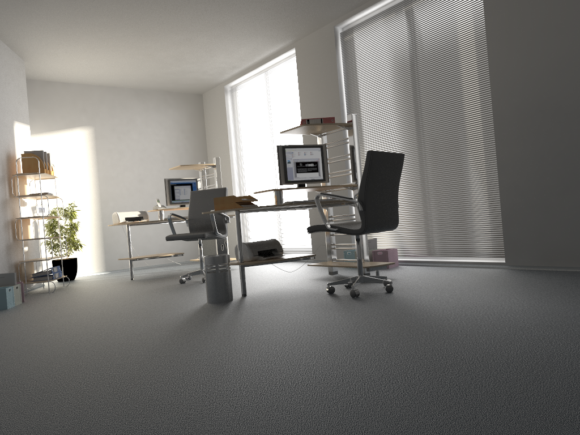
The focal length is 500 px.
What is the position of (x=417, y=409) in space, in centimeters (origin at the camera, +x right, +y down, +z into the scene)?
(39, 58, 152)

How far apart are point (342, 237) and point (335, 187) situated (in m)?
1.68

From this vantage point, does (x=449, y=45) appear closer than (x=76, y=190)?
Yes

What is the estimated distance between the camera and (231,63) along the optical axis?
7460 mm

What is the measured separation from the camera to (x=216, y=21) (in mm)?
5879

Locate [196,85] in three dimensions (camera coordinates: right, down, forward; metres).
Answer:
(-1.57, -2.23, 8.47)

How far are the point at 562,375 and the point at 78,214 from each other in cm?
735

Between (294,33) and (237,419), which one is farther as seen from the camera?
(294,33)

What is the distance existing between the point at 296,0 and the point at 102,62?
306 cm

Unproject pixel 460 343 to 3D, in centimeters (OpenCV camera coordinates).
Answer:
(75, 56, 221)

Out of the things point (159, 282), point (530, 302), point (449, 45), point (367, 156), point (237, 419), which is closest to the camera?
point (237, 419)

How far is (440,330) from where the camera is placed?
2475mm

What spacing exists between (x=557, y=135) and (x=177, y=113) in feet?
20.9

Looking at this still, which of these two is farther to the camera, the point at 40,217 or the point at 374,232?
the point at 40,217

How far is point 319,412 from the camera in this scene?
5.14 feet

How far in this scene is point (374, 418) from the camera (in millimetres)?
1487

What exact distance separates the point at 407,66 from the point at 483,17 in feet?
3.09

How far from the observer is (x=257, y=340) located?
2580 mm

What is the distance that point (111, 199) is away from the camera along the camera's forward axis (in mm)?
8043

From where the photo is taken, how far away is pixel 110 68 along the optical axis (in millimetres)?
7258

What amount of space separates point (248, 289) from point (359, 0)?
346 cm

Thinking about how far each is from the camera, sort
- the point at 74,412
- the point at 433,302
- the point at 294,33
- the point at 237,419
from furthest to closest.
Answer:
1. the point at 294,33
2. the point at 433,302
3. the point at 74,412
4. the point at 237,419

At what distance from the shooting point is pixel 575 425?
1.33m
